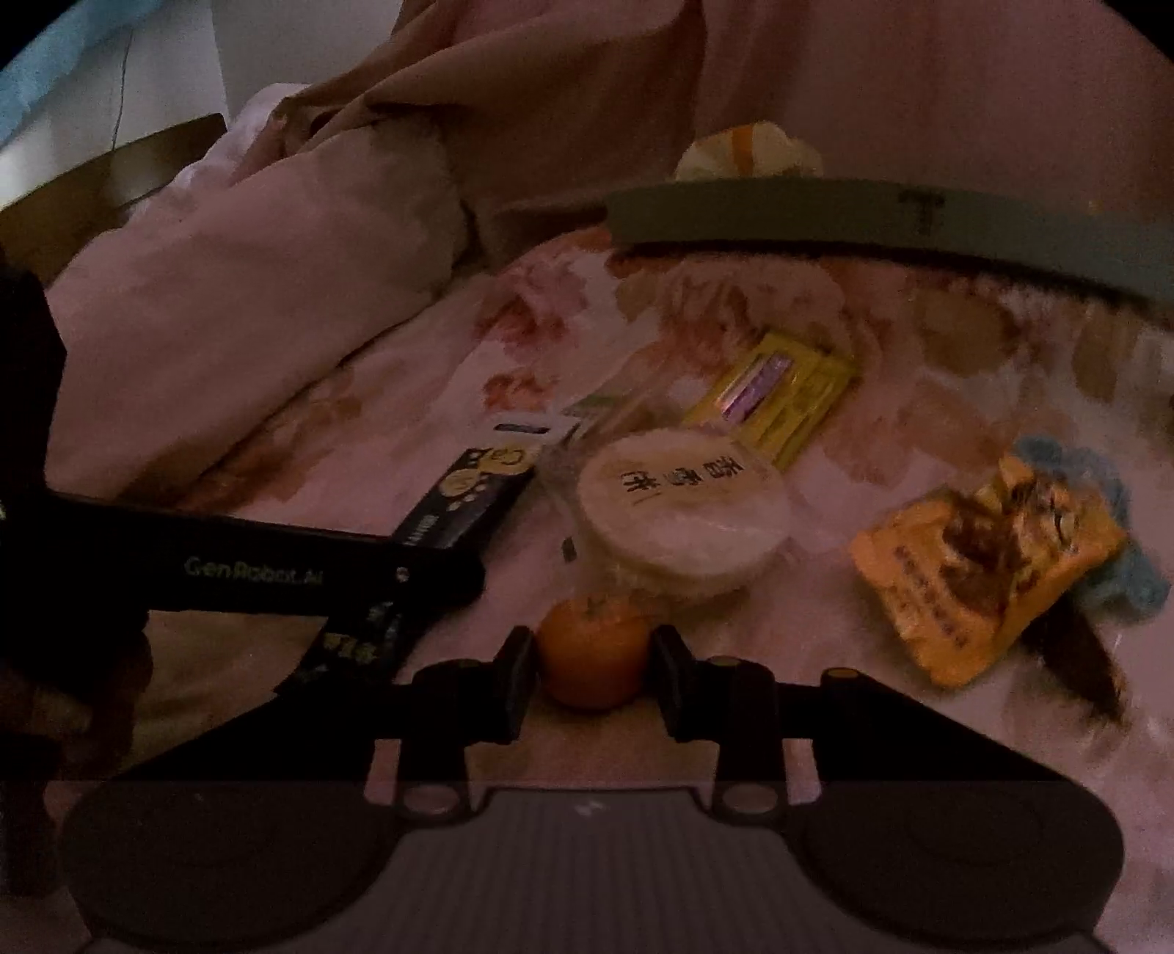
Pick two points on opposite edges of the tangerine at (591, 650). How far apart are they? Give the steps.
Real size ≈ 3.3 cm
Edge pixels: (577, 710), (606, 591)
Size in pixels = √((606 - 577)² + (710 - 591)²) = 122 px
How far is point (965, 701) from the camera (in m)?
0.125
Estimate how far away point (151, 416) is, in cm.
22.6
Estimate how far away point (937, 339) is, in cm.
21.7
